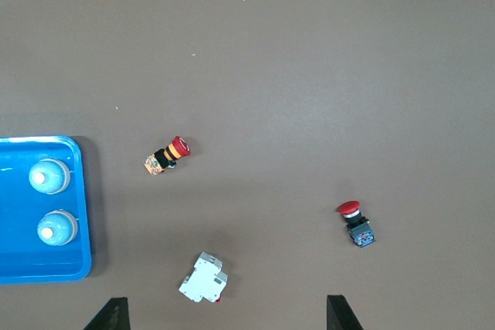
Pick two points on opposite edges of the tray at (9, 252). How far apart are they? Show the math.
Actual span ≈ 26.3 cm
Opposite edges: (25, 137), (30, 282)
Span in pixels = √((30 − 25)² + (282 − 137)²) = 145 px
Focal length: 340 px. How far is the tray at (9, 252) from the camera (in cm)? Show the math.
Depth = focal length × actual span / span in pixels = 340 × 26.3 / 145 = 61.7 cm
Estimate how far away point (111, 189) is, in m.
0.616
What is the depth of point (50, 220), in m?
0.583
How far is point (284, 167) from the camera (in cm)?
60.3
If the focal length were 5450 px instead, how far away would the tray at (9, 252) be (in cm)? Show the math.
Depth = focal length × actual span / span in pixels = 5450 × 26.3 / 145 = 988.5 cm
